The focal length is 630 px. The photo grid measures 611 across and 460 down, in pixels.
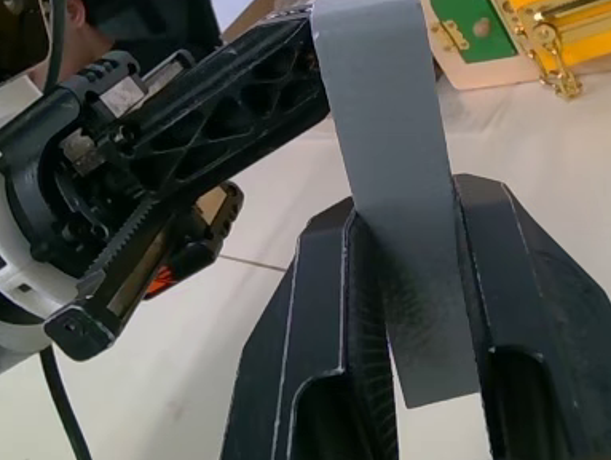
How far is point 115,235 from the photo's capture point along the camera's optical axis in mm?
155

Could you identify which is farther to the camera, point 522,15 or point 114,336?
point 522,15

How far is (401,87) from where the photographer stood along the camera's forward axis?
0.081 meters

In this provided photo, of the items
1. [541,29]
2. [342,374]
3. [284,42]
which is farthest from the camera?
[541,29]

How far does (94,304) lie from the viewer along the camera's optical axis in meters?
0.136

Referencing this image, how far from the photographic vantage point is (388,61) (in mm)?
80

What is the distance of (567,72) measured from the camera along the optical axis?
0.371 m

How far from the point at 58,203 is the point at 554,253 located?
124 millimetres

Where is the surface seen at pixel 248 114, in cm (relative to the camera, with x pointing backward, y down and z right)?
(-14.1, -2.6, -1.3)

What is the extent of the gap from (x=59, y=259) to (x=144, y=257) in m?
0.026

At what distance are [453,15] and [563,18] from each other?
0.268 ft

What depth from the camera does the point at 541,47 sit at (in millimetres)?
365

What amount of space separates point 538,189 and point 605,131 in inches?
2.16

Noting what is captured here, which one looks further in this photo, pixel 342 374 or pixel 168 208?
pixel 168 208

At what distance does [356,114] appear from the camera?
84 mm

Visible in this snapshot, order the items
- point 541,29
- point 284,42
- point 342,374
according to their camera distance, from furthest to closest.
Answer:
1. point 541,29
2. point 284,42
3. point 342,374

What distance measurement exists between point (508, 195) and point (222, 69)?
7.7 centimetres

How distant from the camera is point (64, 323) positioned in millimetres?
134

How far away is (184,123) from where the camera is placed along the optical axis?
0.479 ft

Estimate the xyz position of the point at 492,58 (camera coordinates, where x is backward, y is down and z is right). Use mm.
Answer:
(-421, -120, 131)

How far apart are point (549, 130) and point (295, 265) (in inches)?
13.91

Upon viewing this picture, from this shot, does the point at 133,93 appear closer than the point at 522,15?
Yes

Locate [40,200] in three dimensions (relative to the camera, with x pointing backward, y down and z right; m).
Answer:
(-0.157, -0.007, -0.063)
